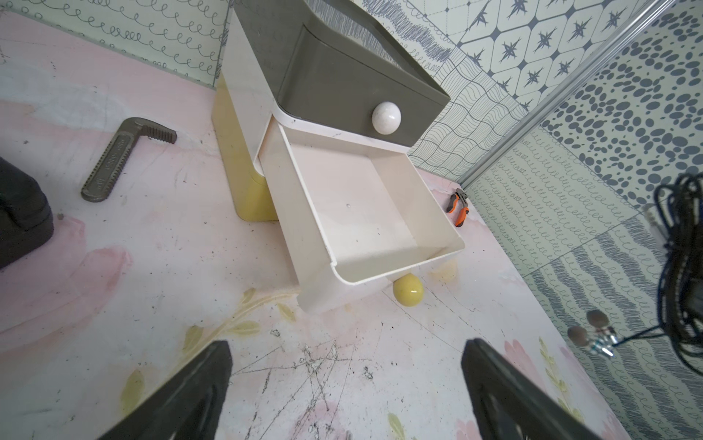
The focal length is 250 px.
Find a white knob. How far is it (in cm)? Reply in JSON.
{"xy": [386, 112], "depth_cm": 23.6}
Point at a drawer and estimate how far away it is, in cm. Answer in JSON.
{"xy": [367, 225], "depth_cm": 29.7}
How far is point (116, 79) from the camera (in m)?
0.326
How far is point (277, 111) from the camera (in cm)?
21.5
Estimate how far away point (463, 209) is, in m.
0.664
